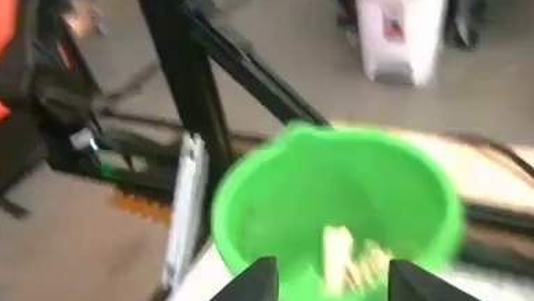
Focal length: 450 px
- is the green bucket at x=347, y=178 left of the jaws
- No.
- How much farther forward along the gripper's pointing direction is the green bucket than the fingertips? Round it.
- 10 inches forward.
